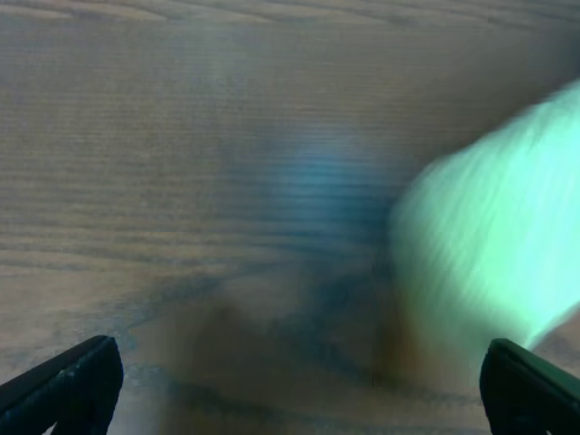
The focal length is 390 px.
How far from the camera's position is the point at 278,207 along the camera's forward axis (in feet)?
0.702

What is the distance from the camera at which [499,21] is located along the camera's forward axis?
30.0 cm

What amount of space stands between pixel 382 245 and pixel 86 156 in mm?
170

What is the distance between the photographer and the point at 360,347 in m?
0.184

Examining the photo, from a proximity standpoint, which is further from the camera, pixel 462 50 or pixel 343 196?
pixel 462 50

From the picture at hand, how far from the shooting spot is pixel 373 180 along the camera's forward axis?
22.6 centimetres

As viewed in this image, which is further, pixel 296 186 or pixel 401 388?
pixel 296 186

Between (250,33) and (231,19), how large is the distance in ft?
0.063

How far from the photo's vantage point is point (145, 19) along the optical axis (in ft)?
0.892

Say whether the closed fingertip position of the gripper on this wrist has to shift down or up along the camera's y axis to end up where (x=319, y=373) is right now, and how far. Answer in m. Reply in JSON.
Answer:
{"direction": "down", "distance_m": 0.037}

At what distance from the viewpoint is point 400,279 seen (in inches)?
7.88

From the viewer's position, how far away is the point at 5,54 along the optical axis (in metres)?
0.248

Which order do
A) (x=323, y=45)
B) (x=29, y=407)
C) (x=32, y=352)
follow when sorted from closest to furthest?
(x=29, y=407)
(x=32, y=352)
(x=323, y=45)

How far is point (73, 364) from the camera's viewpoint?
0.255 feet

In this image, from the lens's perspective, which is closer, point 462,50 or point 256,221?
point 256,221

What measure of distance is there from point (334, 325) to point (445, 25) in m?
0.243

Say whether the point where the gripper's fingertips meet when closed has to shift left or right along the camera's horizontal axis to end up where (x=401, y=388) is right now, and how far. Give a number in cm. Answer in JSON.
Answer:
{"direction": "right", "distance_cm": 5.0}

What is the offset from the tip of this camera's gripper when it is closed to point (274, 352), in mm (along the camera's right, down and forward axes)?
(-8, 28, 85)

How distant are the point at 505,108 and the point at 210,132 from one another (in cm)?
19.5

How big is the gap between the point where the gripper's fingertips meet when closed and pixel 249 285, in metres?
0.101

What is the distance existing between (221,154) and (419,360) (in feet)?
0.496

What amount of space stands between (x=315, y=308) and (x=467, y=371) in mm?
77

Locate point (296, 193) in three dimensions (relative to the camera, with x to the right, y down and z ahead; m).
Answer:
(0.004, -0.013, 0.219)

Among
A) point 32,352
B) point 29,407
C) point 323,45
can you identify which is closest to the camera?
point 29,407

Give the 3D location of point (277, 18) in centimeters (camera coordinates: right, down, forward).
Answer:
(-0.9, -14.3, 28.2)

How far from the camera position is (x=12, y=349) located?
17.3cm

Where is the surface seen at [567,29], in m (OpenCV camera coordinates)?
(0.219, -0.148, 0.301)
